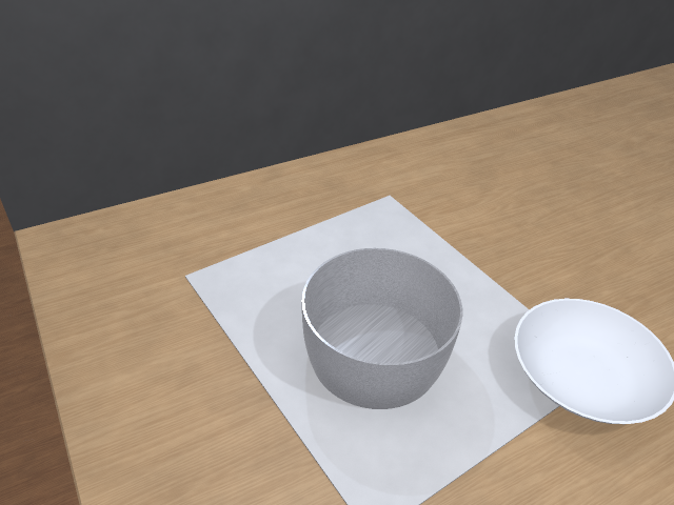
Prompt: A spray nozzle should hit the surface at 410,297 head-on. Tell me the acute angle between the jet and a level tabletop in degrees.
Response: 9

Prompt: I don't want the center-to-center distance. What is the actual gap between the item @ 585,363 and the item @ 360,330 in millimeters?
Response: 65

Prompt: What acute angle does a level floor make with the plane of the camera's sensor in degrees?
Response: 48

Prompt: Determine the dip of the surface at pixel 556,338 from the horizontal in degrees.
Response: 29

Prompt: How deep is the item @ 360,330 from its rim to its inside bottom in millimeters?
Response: 78

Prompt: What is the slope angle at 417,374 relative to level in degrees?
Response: 88

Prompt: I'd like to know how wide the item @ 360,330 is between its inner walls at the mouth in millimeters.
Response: 154

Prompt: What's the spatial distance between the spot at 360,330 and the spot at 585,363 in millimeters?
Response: 245

